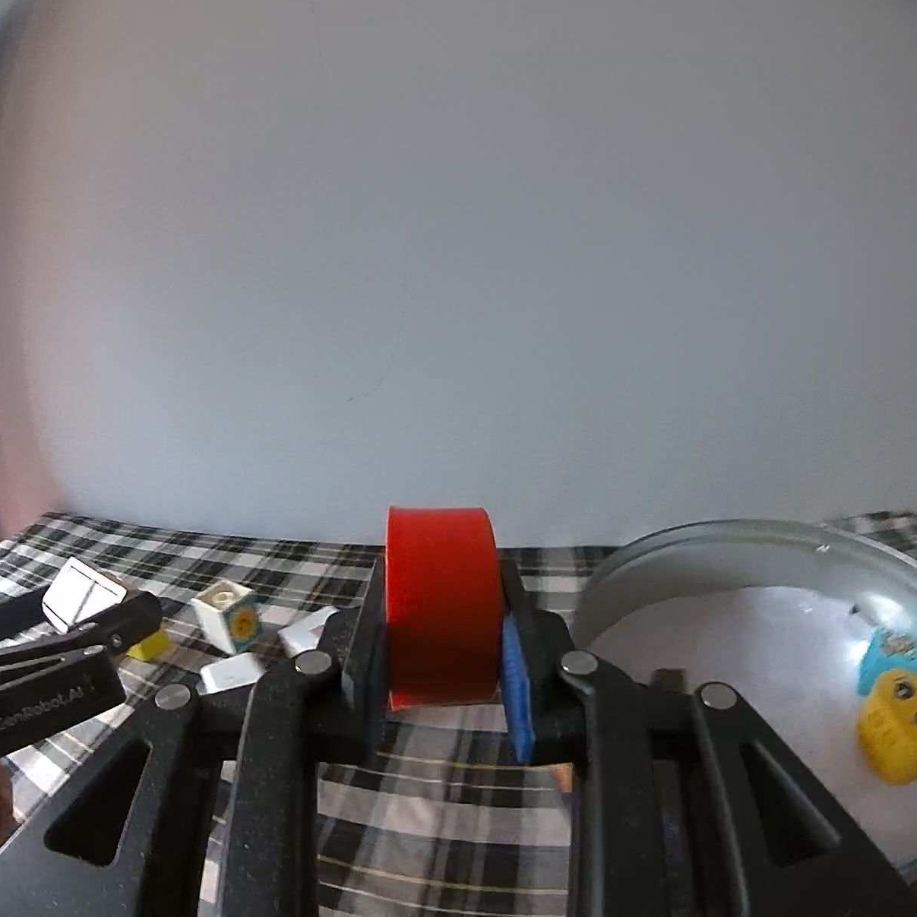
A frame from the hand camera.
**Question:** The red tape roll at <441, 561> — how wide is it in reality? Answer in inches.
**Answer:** I'd put it at 1.0 in.

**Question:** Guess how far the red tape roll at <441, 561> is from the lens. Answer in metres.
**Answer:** It's roughly 0.097 m from the lens.

